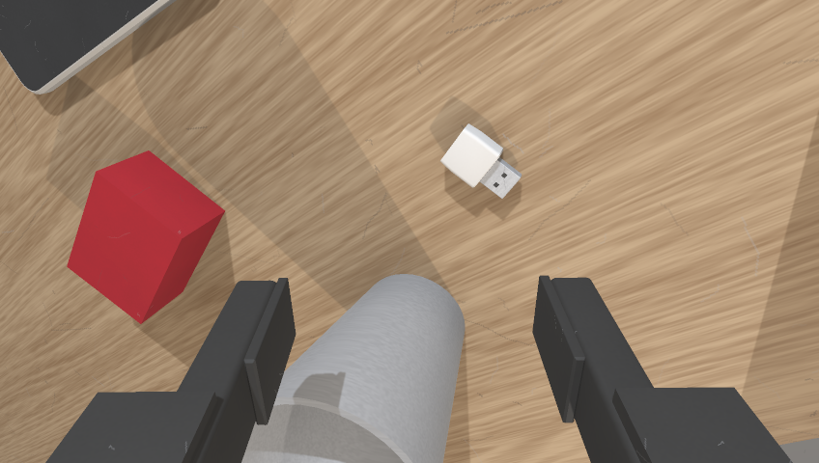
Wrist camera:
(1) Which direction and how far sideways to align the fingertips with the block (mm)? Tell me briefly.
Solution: 130 millimeters left, more or less.
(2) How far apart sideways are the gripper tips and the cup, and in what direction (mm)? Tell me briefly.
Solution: Just about 14 millimeters left.
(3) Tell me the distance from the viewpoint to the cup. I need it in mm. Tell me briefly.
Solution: It's 170 millimeters away.
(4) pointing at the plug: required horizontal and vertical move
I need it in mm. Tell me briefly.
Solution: Translate 27 millimeters right and 9 millimeters up.
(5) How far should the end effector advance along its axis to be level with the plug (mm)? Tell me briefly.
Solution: The plug is 84 millimeters ahead.
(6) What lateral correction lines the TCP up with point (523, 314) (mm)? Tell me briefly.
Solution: Something like 52 millimeters right.
